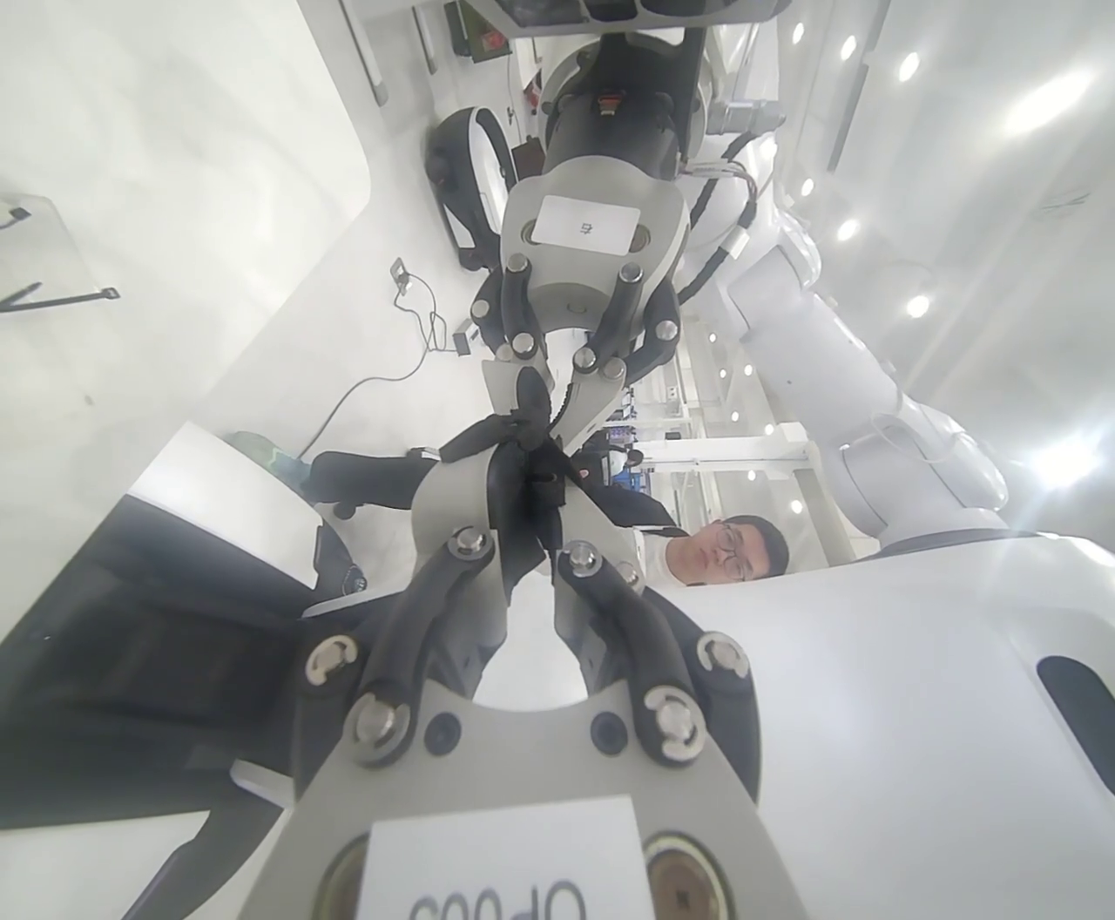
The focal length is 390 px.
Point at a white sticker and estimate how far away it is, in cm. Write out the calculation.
Location: (563, 861)
Opposite edges: (367, 858), (643, 858)
Size in pixels = 643 - 367 = 276 px
Actual size ≈ 3.4 cm
Depth = focal length × actual size / size in pixels = 390 × 3.4 / 276 = 4.8 cm
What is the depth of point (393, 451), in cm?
157.2
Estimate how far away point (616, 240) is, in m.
0.146
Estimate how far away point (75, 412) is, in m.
0.197
